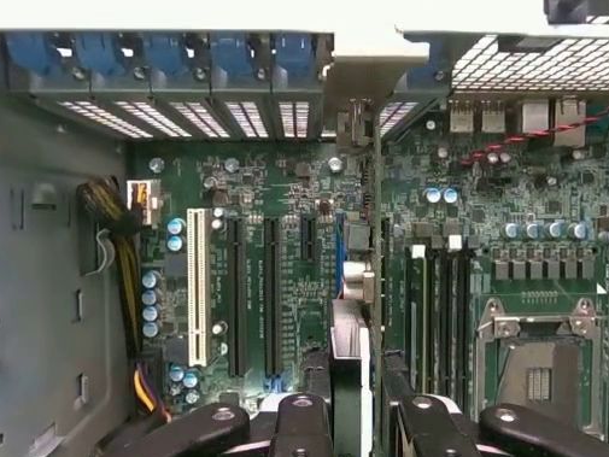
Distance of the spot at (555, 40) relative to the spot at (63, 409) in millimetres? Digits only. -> 227
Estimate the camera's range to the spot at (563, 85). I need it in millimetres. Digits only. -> 220
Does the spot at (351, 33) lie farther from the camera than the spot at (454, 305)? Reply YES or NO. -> NO
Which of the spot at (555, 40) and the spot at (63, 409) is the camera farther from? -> spot at (63, 409)
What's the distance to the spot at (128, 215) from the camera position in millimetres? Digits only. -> 211
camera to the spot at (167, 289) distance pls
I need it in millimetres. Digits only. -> 271
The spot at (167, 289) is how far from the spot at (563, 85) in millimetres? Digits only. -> 232
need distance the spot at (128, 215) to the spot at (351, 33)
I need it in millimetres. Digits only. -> 136
